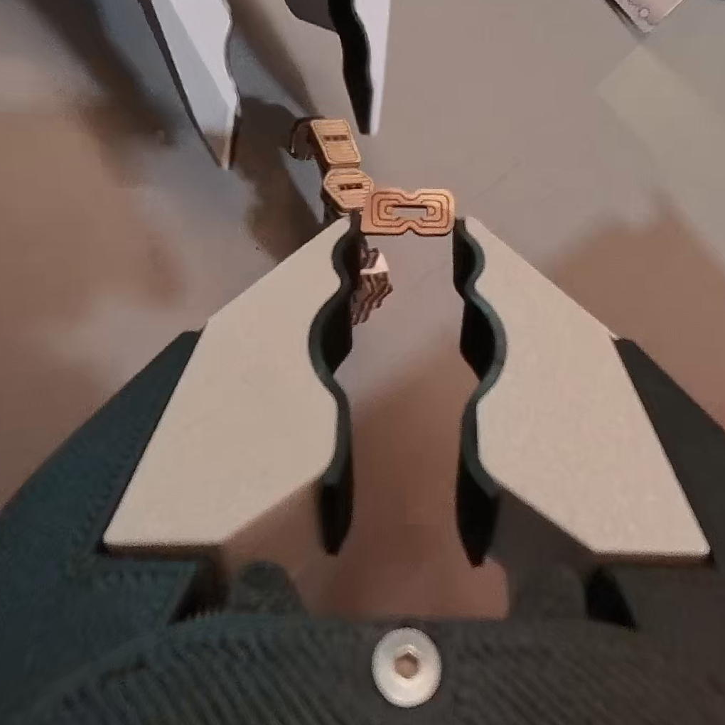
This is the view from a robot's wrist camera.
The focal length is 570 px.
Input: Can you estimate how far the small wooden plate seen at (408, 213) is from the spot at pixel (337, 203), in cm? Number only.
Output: 5.1
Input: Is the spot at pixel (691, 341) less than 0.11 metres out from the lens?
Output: No.
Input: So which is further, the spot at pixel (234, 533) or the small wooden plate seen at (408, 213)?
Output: small wooden plate seen at (408, 213)
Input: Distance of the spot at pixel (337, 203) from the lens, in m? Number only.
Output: 0.197
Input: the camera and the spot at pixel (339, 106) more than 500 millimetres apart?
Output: No.
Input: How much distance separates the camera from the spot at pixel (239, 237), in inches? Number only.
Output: 8.9
